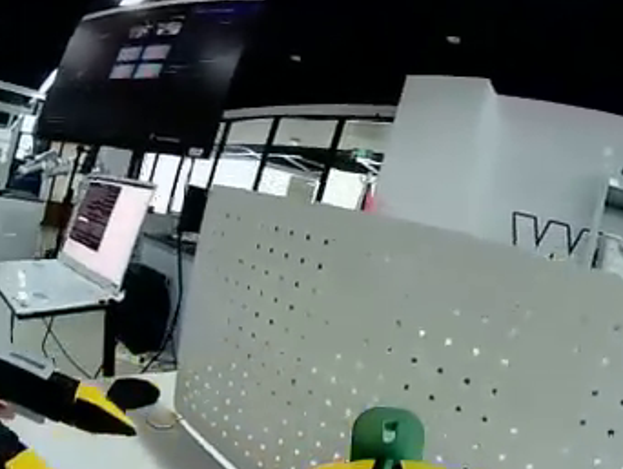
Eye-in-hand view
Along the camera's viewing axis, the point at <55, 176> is 394cm out.
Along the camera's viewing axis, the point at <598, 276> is 23cm out.
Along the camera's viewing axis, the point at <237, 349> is 47cm out.
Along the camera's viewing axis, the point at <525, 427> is 24cm out.
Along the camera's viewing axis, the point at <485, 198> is 264cm out.
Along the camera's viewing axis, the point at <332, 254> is 39cm out.
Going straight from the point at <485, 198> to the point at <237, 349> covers 260cm.
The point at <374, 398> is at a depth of 33cm.
